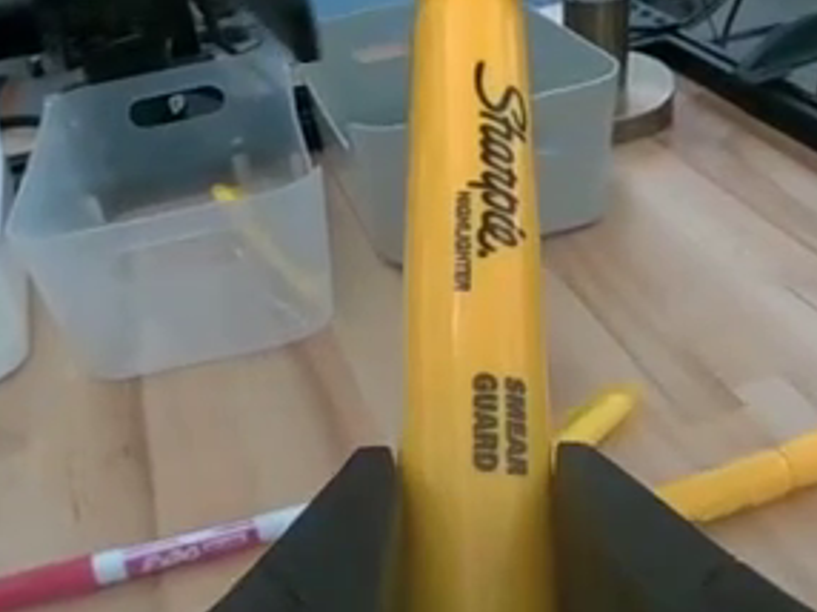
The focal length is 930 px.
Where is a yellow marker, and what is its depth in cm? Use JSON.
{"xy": [472, 241], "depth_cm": 11.4}
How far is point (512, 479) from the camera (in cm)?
10.0
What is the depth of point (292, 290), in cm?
41.7
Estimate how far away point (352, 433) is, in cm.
38.1
